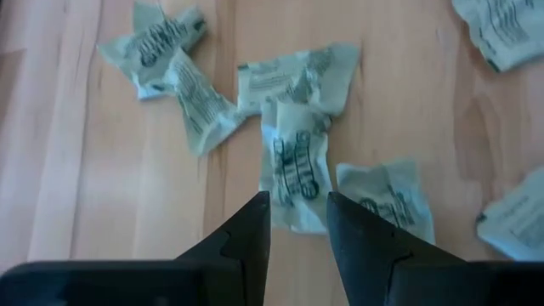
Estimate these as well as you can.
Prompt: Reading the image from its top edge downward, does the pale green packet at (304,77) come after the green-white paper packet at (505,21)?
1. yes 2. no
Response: 1. yes

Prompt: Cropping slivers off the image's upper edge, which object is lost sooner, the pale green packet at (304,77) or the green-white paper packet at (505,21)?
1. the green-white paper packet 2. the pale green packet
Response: 1. the green-white paper packet

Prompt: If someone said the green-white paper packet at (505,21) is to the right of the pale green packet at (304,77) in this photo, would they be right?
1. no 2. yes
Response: 2. yes

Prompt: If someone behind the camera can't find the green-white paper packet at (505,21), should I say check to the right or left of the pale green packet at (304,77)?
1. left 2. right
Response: 2. right

